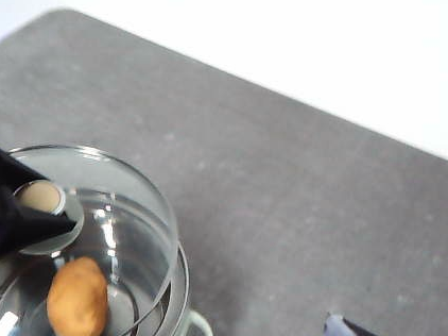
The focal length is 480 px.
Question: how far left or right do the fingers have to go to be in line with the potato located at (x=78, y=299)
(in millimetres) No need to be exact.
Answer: 81 to the left

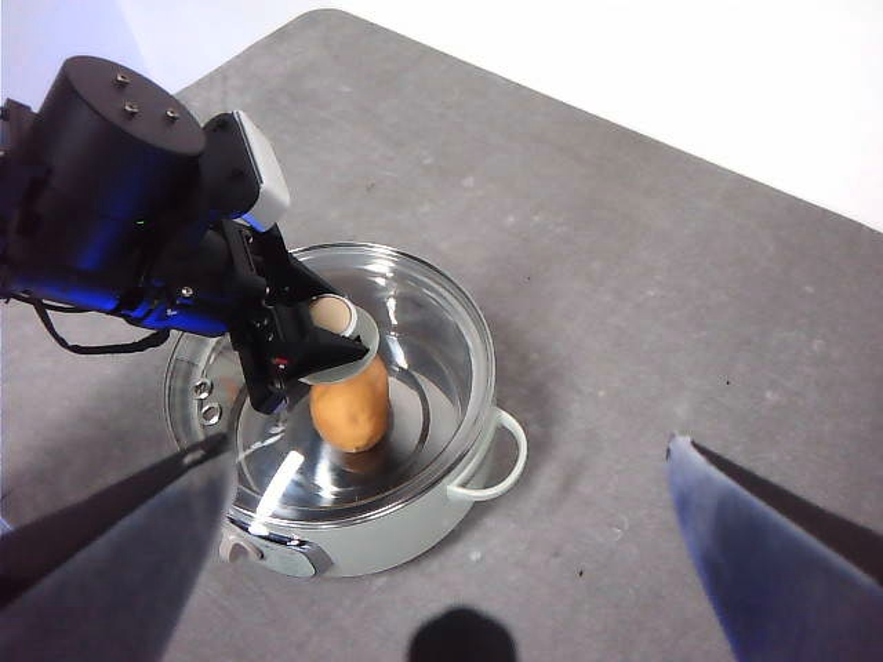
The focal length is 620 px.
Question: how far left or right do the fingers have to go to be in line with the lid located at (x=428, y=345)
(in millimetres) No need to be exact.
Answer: 20 to the left

